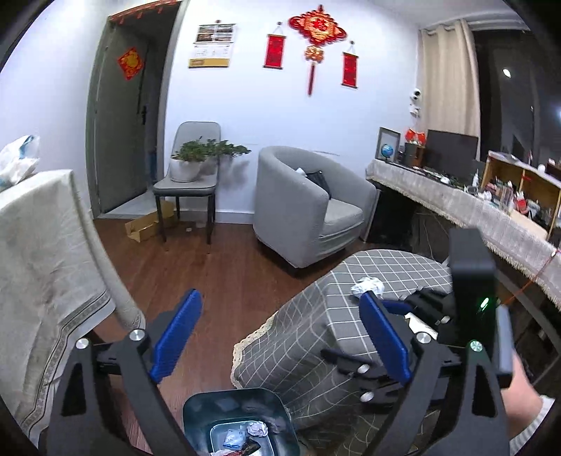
estimated 3D distance, the grey armchair at (308, 207) to the potted plant at (189, 175) = 0.8 meters
estimated 3D distance, the spot at pixel (194, 125) to the bin at (242, 410) = 1.7 meters
estimated 3D distance, the spot at pixel (193, 216) to the spot at pixel (256, 68) = 1.3 meters
estimated 3D distance, the spot at pixel (370, 206) to the spot at pixel (331, 112) = 0.8 meters
estimated 3D distance, the spot at pixel (277, 115) to the spot at pixel (202, 163) = 0.7 meters
measured depth of the potted plant at (189, 175) = 1.2 meters
the bin at (242, 410) depth from viewpoint = 0.5 meters
